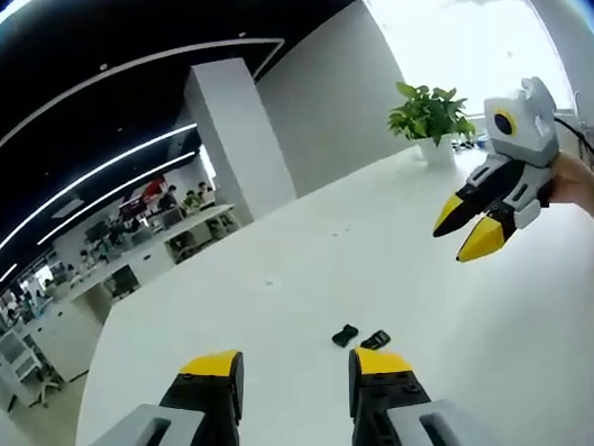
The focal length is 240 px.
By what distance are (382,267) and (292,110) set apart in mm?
3033

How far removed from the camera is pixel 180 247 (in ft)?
9.718

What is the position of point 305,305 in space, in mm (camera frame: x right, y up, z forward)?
(14, -121, 341)

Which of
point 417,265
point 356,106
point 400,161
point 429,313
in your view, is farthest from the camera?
point 356,106

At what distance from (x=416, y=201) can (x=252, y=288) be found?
44.9 centimetres

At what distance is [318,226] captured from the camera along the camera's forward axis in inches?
25.56

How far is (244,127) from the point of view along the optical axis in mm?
2646

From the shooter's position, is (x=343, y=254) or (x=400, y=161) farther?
(x=400, y=161)

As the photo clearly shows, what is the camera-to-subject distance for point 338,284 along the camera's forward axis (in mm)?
363

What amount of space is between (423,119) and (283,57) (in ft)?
8.819

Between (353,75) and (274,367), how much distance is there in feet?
8.748

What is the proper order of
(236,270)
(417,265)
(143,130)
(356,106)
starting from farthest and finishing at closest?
1. (143,130)
2. (356,106)
3. (236,270)
4. (417,265)

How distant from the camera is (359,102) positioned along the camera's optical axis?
7.444 feet

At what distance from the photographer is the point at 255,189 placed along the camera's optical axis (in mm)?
2769

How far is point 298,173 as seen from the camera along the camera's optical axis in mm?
3407

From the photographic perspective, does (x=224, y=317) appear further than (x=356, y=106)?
No

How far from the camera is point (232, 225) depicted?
293.6cm

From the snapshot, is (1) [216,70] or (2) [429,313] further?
(1) [216,70]

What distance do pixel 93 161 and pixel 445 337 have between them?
16.146 ft

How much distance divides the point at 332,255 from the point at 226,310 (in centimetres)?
22.8

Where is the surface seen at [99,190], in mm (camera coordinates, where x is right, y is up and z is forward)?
(-3808, 740, 3455)

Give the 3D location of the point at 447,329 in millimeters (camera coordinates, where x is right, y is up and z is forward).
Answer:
(162, -108, 199)

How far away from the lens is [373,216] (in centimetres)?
57.7
